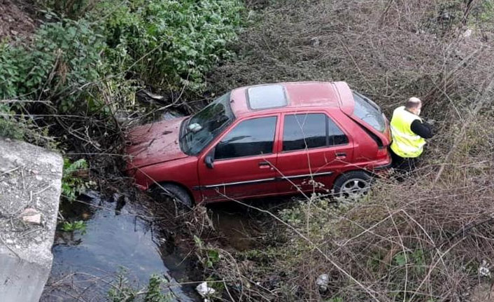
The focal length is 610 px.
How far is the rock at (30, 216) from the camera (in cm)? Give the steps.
Edges: (21, 216), (41, 216)
True span ≈ 16.9 cm
Span in pixels = 41 - 21 = 20 px
Depth = focal length · true span / span in pixels = 610 · 16.9 / 20 = 515.5 cm
